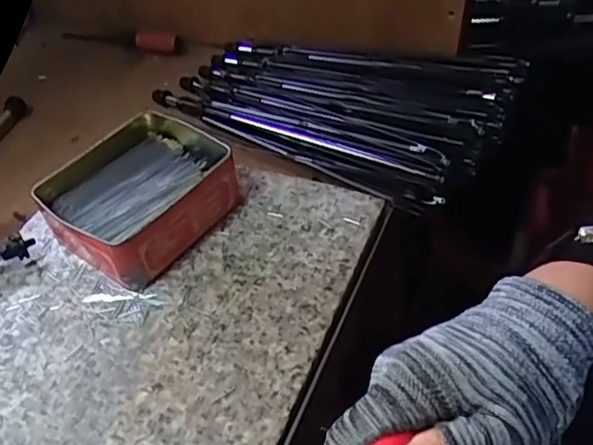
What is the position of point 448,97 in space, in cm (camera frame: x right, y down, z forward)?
(13.0, -10.6, 49.8)

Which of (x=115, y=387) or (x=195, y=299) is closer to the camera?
(x=115, y=387)

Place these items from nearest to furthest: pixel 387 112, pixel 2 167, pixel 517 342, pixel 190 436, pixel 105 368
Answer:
pixel 517 342 < pixel 190 436 < pixel 105 368 < pixel 387 112 < pixel 2 167

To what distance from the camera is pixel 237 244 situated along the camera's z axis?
16.85 inches

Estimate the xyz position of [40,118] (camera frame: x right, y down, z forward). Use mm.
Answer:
(-265, -108, 605)

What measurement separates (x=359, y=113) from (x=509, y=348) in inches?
12.12

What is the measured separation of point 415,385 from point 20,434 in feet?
0.802

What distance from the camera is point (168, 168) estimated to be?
0.458 meters

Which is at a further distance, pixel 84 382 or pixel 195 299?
pixel 195 299

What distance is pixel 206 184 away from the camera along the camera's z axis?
1.371 feet

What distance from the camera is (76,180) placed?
1.459 feet

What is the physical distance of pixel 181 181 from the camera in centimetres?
44.1

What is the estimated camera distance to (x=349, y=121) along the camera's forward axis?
1.610 ft

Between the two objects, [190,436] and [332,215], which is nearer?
[190,436]

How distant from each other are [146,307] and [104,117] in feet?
0.908

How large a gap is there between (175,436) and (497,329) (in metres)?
0.193

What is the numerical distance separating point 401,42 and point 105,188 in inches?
12.72

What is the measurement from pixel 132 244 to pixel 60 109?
30.3 centimetres

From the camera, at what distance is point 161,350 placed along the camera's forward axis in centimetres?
37.2

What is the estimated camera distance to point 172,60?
2.124 feet

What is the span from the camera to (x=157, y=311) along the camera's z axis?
1.284 ft

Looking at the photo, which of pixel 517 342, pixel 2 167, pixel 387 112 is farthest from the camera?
pixel 2 167

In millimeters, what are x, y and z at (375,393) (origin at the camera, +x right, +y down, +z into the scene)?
(31, 66, 227)
